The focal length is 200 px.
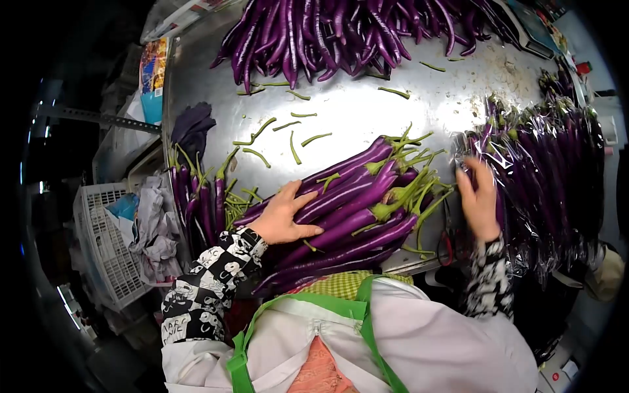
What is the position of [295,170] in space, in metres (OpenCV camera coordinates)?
(-0.074, -0.062, 0.483)

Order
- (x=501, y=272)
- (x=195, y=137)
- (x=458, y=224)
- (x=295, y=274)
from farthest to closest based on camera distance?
(x=195, y=137)
(x=458, y=224)
(x=295, y=274)
(x=501, y=272)

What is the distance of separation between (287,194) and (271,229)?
9.7 cm

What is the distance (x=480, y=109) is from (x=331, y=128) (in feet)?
1.48

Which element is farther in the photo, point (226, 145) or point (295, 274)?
point (226, 145)

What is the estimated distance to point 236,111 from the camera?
1.606 feet

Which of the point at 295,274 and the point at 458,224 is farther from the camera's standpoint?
the point at 458,224

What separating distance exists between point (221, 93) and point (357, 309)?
62.1 centimetres

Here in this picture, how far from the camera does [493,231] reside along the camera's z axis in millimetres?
259

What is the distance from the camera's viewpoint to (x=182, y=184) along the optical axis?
50.4cm

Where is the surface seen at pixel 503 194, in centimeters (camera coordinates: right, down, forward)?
(41.0, -0.4, 33.2)

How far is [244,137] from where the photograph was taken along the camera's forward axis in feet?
1.60

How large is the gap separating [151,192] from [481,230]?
37.29 inches

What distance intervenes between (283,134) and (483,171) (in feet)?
1.48

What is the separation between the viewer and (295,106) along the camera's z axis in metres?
0.47

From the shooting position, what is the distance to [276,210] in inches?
14.41

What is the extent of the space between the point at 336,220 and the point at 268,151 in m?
0.26

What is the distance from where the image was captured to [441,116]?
433mm

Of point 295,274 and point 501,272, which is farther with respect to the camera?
point 295,274

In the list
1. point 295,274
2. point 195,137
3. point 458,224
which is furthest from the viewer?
point 195,137

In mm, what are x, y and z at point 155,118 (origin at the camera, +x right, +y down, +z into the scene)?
(-743, -340, 593)

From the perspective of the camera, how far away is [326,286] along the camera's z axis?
11.58 inches

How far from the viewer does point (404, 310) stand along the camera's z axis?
185 mm
